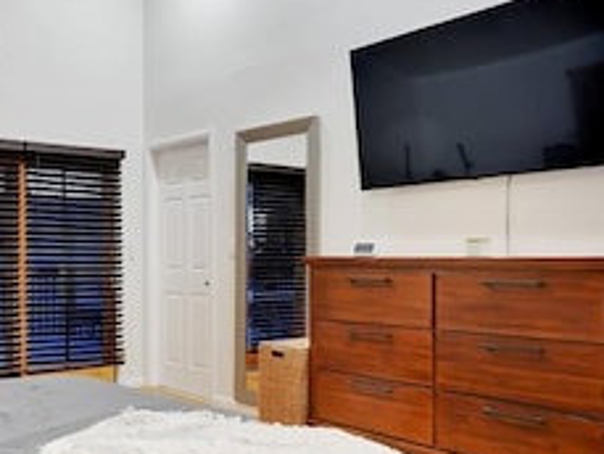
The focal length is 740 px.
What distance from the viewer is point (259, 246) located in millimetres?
5315

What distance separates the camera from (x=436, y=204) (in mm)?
4056

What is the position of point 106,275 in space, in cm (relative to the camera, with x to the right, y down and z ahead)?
(-156, 39, 567)

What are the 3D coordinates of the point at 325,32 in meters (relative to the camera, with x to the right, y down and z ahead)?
(0.10, -1.16, 4.61)

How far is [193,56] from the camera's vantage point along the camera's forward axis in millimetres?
5500

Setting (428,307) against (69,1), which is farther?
(69,1)

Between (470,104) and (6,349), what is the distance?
351 centimetres

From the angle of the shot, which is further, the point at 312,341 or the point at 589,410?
the point at 312,341

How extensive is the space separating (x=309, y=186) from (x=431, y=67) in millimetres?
1055

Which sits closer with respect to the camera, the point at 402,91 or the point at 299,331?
the point at 402,91

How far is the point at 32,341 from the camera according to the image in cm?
522

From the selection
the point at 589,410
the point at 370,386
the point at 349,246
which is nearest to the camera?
the point at 589,410

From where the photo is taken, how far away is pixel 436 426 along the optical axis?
3.45 meters

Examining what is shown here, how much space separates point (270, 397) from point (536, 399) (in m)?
1.65

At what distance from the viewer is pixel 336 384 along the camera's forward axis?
384 cm

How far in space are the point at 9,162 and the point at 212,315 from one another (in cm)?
187

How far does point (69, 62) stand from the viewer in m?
5.55

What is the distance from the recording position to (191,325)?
554 centimetres

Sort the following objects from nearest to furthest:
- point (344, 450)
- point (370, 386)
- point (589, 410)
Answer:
point (344, 450), point (589, 410), point (370, 386)

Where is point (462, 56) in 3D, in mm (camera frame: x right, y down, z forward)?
(737, -820, 3852)

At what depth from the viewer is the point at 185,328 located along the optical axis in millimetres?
5579

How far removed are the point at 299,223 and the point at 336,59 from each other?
1.33 m

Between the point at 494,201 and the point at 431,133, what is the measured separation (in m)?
0.47
